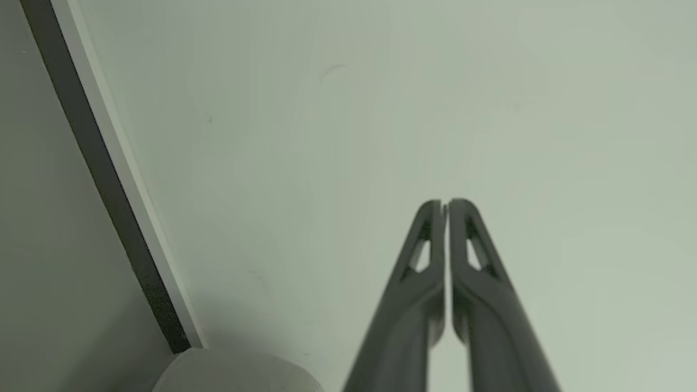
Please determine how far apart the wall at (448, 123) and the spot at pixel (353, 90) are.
~0.13 m
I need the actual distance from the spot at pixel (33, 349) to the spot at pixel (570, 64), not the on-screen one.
~0.78 m
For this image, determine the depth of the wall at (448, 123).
~0.58 m
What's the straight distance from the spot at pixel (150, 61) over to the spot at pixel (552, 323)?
~0.75 m
